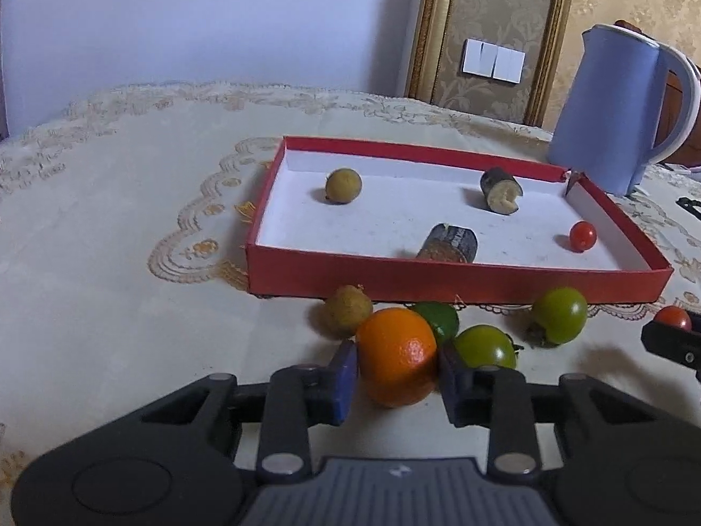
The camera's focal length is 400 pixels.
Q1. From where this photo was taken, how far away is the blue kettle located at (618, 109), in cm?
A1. 45.4

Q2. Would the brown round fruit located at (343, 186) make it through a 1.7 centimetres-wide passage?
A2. no

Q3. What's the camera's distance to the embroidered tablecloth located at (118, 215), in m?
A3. 0.262

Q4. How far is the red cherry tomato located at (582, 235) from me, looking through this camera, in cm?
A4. 32.8

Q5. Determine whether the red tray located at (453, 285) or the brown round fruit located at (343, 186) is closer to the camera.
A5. red tray

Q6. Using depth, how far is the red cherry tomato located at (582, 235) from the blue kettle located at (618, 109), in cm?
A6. 25.7

